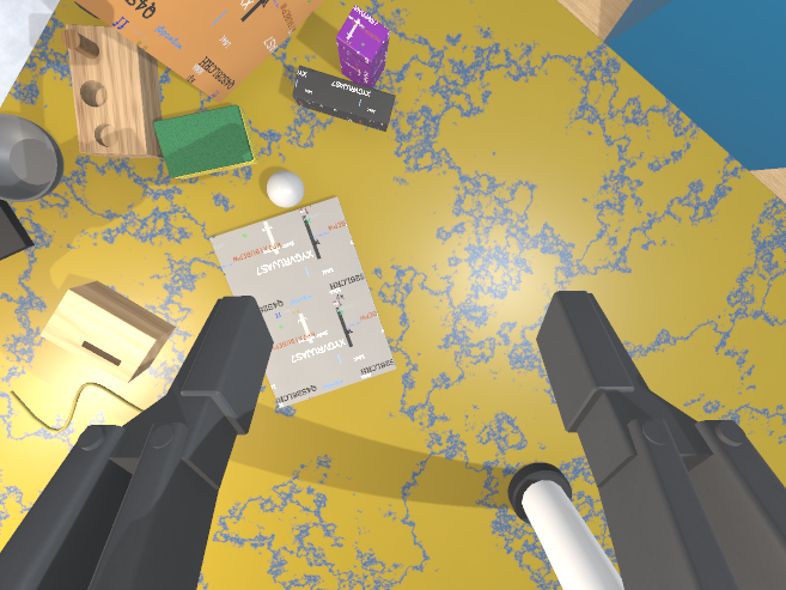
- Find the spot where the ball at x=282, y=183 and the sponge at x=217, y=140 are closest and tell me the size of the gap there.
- 1.0 in
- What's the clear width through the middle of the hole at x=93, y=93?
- 1.1 in
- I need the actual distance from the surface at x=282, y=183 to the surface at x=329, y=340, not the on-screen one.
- 8.1 in
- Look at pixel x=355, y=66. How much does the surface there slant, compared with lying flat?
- 90°
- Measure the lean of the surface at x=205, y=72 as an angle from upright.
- 0°
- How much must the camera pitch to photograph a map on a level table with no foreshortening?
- 14°
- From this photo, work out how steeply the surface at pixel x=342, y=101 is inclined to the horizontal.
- 0°
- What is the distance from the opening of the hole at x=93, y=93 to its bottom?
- 0.9 in
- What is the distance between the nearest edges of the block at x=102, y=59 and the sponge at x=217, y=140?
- 0.2 in
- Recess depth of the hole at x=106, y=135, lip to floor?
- 0.4 in
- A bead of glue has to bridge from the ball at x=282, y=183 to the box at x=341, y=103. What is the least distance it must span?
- 3.1 in
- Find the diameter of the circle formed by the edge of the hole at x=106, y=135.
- 0.9 in
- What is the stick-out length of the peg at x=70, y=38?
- 1.1 in
